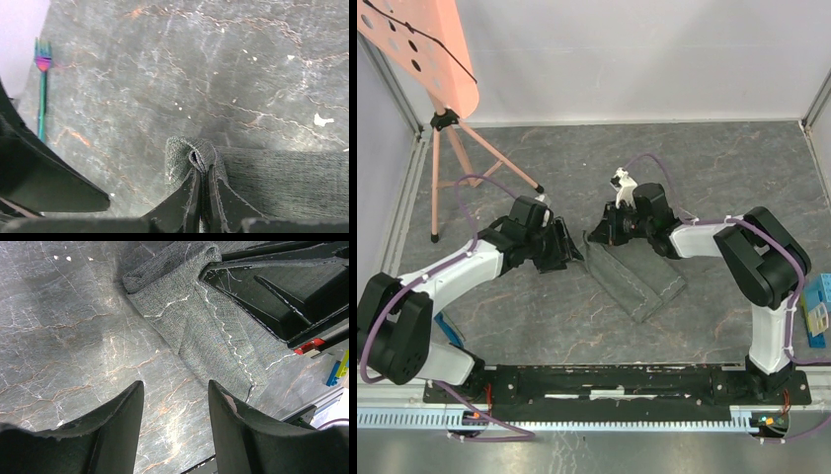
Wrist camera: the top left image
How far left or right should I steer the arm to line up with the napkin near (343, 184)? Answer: Right 7.1 cm.
